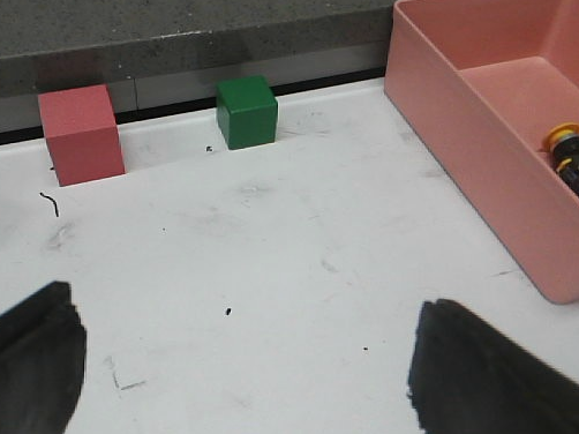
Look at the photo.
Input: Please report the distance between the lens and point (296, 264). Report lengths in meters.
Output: It's about 0.470m away.
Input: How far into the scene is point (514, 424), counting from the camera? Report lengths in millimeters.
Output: I'd say 82mm.
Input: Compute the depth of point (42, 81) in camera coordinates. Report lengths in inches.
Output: 19.5in or so.
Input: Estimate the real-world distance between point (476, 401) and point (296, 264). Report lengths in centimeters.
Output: I'd say 38.0cm.
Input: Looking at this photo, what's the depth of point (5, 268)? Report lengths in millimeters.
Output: Approximately 441mm.
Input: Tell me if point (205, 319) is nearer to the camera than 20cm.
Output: no
